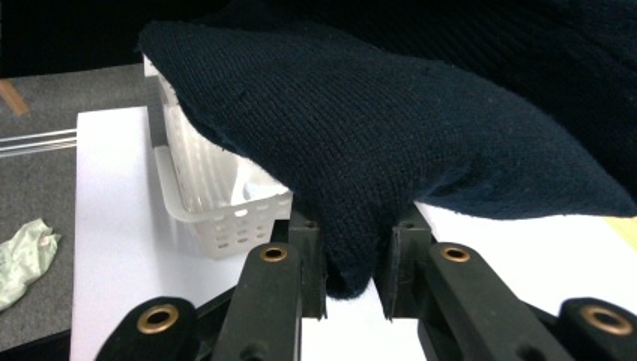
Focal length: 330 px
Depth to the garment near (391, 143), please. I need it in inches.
Maybe 2.9 in.

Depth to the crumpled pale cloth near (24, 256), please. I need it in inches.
Maybe 32.5 in.

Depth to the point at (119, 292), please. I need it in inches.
Maybe 9.4 in.

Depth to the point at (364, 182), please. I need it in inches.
Maybe 2.9 in.

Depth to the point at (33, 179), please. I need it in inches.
Maybe 38.7 in.

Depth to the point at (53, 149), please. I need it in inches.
Maybe 41.6 in.

